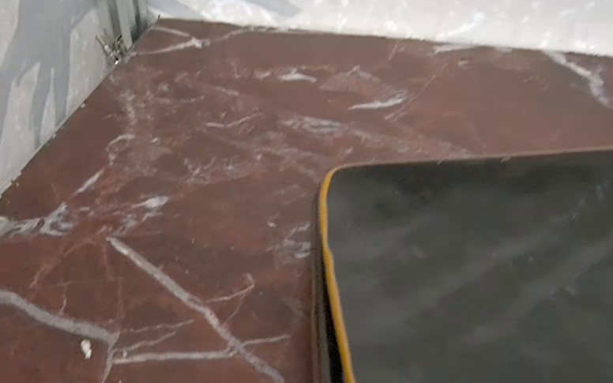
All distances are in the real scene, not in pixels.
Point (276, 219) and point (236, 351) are 7.8 centimeters apart.
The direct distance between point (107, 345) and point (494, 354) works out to 14.2 centimeters.
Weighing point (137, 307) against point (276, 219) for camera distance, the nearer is point (137, 307).
